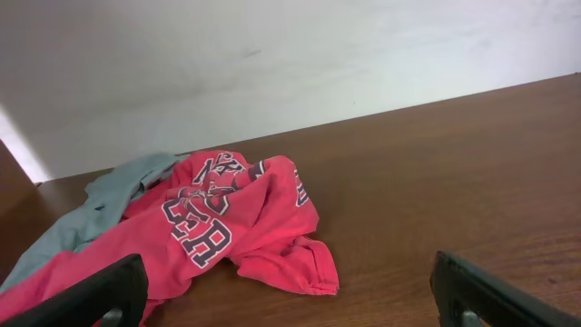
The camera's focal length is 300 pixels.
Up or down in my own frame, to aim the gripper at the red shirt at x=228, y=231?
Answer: Down
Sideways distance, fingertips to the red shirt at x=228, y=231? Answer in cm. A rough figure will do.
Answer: Left: 6 cm
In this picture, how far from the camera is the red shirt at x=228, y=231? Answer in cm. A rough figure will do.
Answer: About 29 cm
